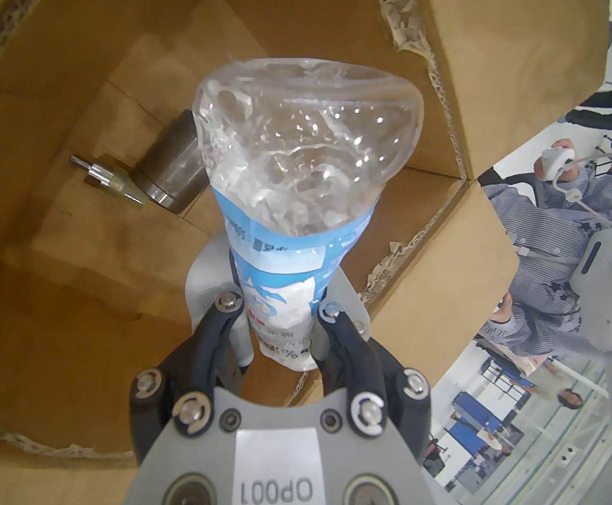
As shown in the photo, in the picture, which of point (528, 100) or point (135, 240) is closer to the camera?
point (528, 100)

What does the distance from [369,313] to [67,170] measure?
273 mm

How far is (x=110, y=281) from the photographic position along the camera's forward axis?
0.723ft

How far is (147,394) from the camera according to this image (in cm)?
6.3

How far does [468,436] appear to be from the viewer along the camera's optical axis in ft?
15.17

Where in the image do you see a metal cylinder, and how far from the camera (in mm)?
(173, 167), 174 mm

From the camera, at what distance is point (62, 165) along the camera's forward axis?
16.8 centimetres

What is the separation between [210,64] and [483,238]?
28.4 centimetres

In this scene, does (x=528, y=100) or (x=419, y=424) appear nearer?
(x=419, y=424)

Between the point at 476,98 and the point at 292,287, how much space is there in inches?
6.64

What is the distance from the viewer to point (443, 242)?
20.2 centimetres

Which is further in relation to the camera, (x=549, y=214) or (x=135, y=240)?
(x=549, y=214)

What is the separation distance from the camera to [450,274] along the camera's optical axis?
8.41 inches

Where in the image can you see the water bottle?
[303, 191]

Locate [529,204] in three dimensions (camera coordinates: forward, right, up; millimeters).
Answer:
(674, 617, 132)

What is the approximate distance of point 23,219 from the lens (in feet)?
0.54

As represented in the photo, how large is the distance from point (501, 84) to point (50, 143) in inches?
12.09

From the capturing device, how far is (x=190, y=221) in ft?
0.80

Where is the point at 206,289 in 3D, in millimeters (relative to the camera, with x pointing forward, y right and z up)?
(103, -44, -17)
